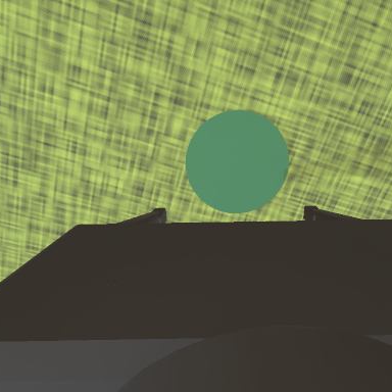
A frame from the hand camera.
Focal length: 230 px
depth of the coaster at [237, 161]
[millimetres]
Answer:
The coaster at [237, 161] sits about 219 mm away.
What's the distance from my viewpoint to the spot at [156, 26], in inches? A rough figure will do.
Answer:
8 in.
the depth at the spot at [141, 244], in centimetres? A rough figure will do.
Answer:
The camera is 8 cm from the spot at [141, 244].
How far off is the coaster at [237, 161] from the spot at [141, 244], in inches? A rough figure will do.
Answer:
I get 6 in.
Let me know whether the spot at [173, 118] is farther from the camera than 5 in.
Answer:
yes
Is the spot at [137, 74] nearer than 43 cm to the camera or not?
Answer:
yes
